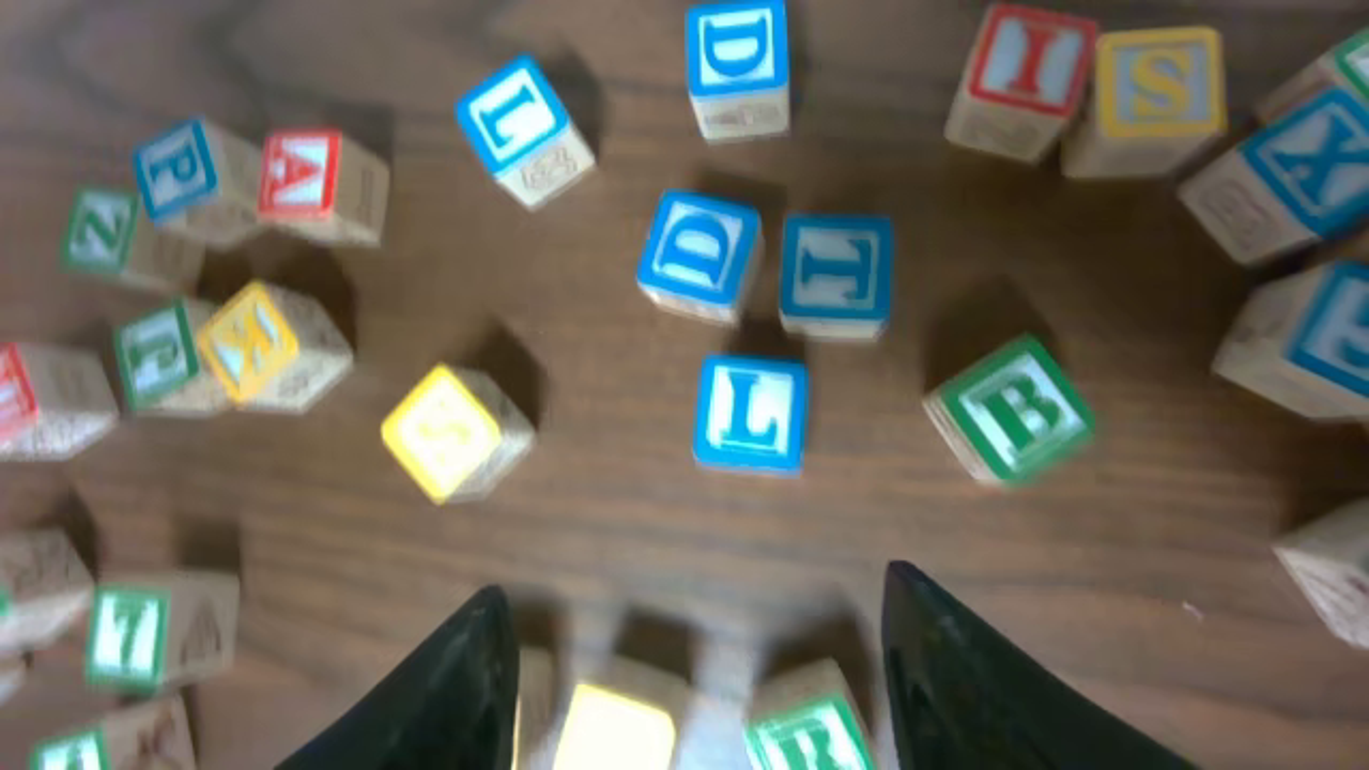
Q1. Rotating the picture 90 degrees counterclockwise, which would sit farther right, the yellow cube at (439, 430) or the blue-edged cube at (529, 146)?
A1. the yellow cube

Q2. If the green-N wooden cube at (1010, 413) tows the blue-edged cube at (529, 146) behind it, which way is the pair heading in the image, left or right?
A2. right

Q3. If the camera were centred on the green-N wooden cube at (1010, 413) and should pan to centre the yellow cube at (439, 430), which pan direction would be an error, left or right?
A3. right

Q4. Trimming the image upward from its lower edge, which of the green-N wooden cube at (1010, 413) or the blue-edged cube at (529, 146) is the first to be trimmed off?
A4. the green-N wooden cube

